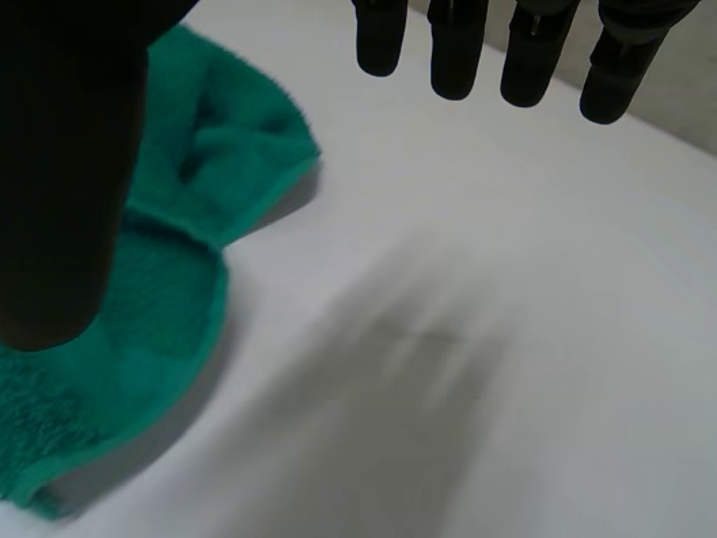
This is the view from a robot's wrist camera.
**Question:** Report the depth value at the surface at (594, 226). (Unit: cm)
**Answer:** 41 cm.

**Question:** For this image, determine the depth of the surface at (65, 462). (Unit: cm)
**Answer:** 18 cm.

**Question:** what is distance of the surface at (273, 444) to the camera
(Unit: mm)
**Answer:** 214 mm.

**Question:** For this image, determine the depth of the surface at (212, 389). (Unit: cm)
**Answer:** 23 cm.

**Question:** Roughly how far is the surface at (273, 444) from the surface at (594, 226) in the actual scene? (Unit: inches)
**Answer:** 12 in.

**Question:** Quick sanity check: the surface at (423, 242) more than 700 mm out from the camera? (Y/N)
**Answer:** N.

